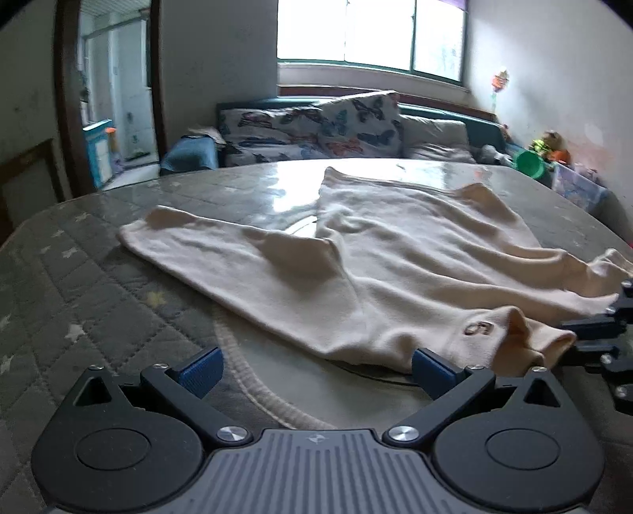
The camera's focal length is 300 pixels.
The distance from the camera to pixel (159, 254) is 24.2 centimetres.
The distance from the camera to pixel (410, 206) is 34.3 centimetres.
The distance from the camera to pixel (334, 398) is 15.0 centimetres.
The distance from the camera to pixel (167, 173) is 99.2 centimetres.
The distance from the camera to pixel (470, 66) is 217.9 centimetres.
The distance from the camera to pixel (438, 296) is 21.3 centimetres.
